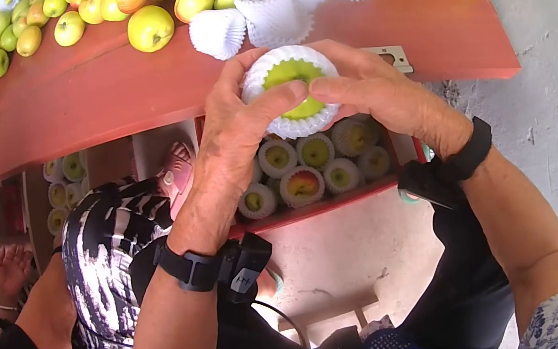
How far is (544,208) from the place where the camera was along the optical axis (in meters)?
0.193

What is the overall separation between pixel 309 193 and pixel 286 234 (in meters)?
0.184

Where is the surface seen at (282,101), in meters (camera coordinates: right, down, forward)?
(0.002, -0.055, 0.212)

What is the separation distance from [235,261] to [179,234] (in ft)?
0.201

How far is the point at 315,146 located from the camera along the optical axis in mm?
632

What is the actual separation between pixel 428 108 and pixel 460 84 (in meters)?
0.475

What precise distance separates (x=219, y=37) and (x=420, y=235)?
27.37 inches

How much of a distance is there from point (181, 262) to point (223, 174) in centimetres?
8.4

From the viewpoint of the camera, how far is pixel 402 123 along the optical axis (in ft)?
0.735

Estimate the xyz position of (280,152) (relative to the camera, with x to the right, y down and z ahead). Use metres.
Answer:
(0.003, -0.047, 0.618)

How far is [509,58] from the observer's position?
32.2 cm

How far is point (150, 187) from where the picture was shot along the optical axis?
0.492 metres

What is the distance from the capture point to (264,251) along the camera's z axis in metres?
0.263

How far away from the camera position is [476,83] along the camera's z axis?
0.487 metres

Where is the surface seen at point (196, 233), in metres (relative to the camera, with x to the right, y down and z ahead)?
(-0.067, 0.047, 0.223)

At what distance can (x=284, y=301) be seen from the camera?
717 millimetres

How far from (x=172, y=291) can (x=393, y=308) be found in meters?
0.648

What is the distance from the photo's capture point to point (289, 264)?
0.729 m
